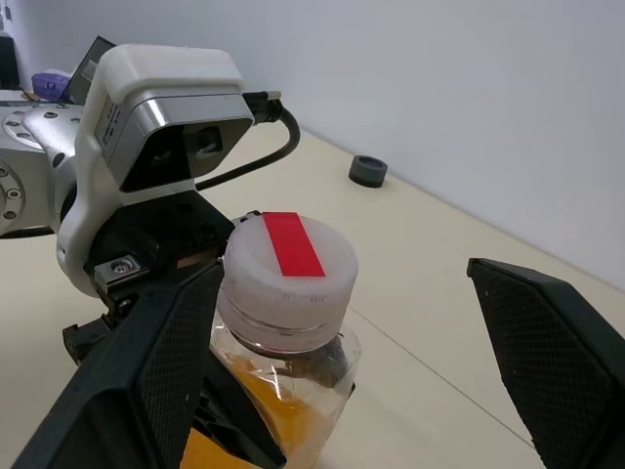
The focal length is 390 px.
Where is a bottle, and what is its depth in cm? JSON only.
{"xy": [280, 337], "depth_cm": 11.4}
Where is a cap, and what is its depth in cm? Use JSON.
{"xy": [283, 315], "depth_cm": 11.1}
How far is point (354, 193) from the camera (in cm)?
61.5
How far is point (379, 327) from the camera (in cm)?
37.8
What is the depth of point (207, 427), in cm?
11.7
